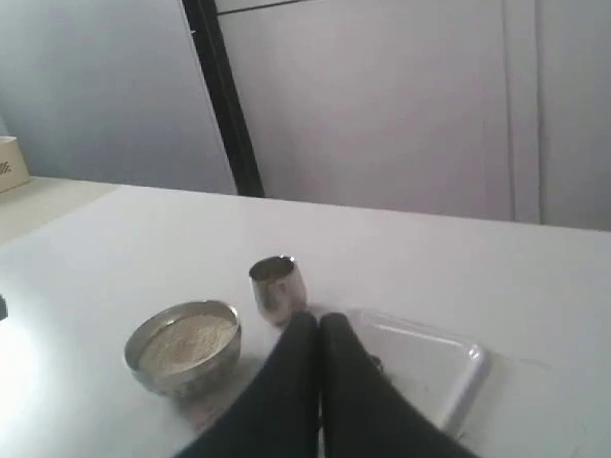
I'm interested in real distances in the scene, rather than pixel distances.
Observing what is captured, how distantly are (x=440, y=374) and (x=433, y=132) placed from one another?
33.89 inches

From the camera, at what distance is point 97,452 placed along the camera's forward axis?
1.902 feet

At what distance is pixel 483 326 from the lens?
640 millimetres

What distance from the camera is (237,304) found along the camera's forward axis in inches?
31.10

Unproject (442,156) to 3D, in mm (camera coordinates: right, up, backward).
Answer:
(360, 192, -1331)

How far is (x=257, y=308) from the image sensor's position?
772 millimetres

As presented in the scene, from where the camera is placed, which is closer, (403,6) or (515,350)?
(515,350)

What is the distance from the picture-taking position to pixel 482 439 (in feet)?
1.626

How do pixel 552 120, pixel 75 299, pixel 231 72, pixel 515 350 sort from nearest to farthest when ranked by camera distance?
pixel 515 350
pixel 75 299
pixel 552 120
pixel 231 72

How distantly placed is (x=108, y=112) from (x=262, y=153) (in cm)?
65.9

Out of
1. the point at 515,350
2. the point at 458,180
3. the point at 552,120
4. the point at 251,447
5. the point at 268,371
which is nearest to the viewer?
the point at 251,447

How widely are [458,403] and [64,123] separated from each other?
2.006 meters

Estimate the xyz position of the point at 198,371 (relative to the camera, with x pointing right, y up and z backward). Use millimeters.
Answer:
(-120, -161, -583)

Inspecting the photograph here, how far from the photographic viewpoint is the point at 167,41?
5.198 ft

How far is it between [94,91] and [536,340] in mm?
1773

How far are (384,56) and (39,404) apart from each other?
1053 millimetres

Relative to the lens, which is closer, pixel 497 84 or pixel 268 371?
pixel 268 371

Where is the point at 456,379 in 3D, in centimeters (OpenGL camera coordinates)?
(16.7, -16.6, -57.0)

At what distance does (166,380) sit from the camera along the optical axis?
58.2cm

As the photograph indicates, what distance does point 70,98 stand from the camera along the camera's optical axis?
1.976 m

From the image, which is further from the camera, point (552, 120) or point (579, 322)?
point (552, 120)

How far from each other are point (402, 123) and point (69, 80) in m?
1.314

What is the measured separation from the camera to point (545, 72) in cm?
110.2
